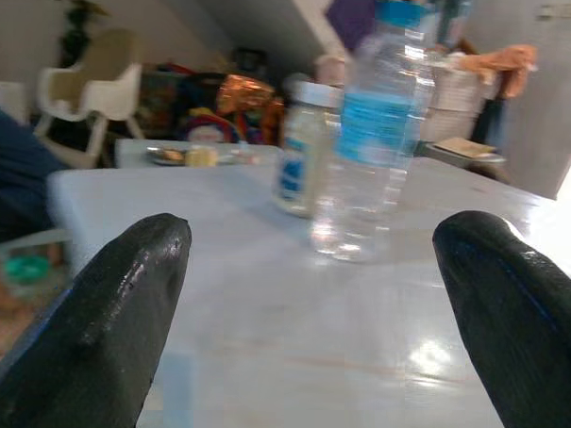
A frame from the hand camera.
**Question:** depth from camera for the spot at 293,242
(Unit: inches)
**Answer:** Seen from the camera, the spot at 293,242 lies at a depth of 14.2 in.

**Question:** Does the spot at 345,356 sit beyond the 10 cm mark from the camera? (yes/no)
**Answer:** Yes

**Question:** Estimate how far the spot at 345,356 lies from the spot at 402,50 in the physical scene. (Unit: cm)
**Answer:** The segment joining the spot at 402,50 and the spot at 345,356 has a length of 21.7 cm.

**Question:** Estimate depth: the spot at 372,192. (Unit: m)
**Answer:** From the viewpoint of this photo, the spot at 372,192 is 0.312 m away.

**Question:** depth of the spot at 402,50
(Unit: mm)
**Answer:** The spot at 402,50 sits 281 mm from the camera.

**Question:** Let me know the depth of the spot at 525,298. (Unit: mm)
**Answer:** Relative to the camera, the spot at 525,298 sits at a depth of 67 mm.

